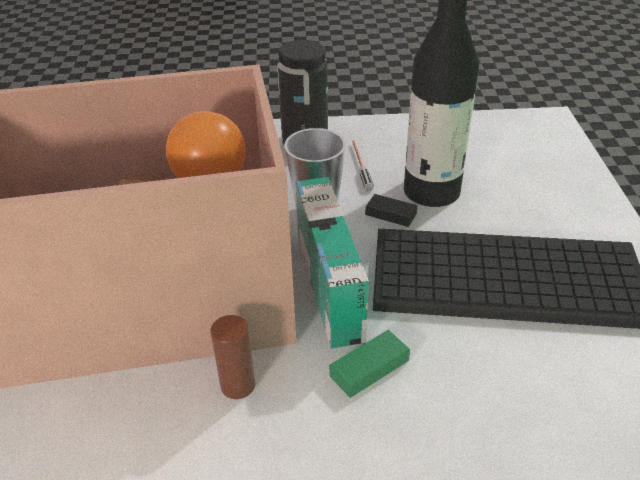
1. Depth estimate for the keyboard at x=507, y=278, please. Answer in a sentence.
Relative to the camera, the keyboard at x=507, y=278 sits at a depth of 76.4 centimetres.
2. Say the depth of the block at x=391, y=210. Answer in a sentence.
The depth of the block at x=391, y=210 is 86.3 centimetres.
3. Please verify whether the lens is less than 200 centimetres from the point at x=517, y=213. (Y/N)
Y
